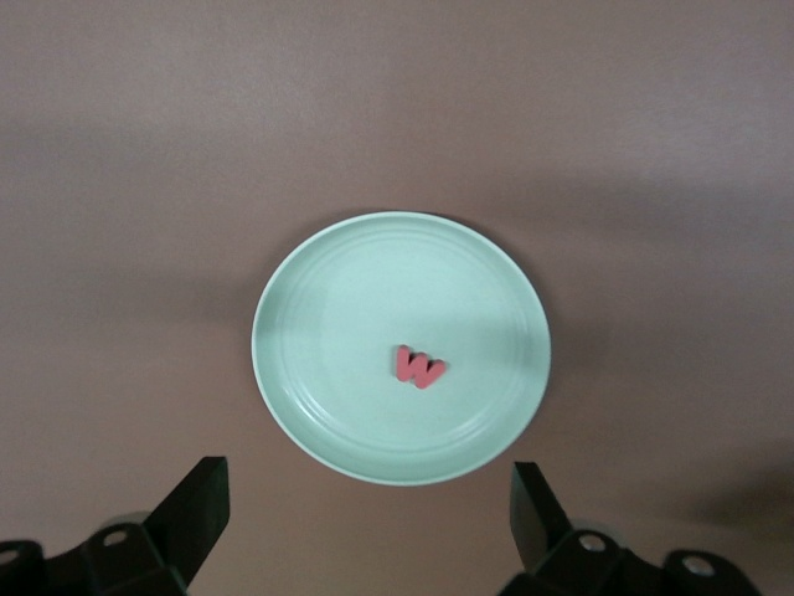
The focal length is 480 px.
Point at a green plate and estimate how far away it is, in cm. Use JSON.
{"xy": [381, 282], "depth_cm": 32.8}
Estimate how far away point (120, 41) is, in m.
0.295
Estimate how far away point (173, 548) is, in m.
0.115
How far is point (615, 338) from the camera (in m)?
0.337
